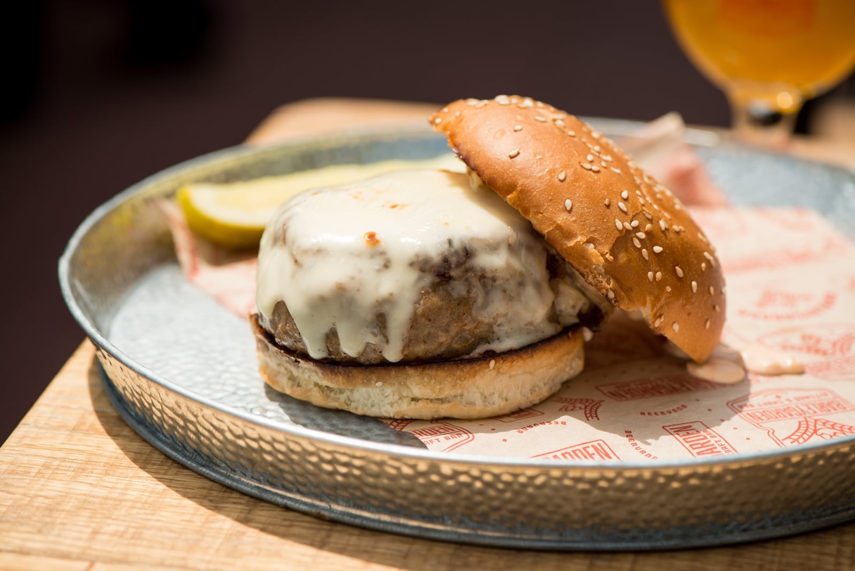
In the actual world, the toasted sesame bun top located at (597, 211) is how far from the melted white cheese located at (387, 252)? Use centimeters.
Roughly 6.2 centimeters.
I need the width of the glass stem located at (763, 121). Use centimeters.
About 2.1 centimeters.
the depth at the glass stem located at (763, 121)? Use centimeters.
It's 60.8 centimeters away.
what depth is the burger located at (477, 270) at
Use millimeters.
Around 384 millimeters.
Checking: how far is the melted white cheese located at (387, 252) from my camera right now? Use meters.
About 0.380 meters from the camera.
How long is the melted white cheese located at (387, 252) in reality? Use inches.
About 3.7 inches.
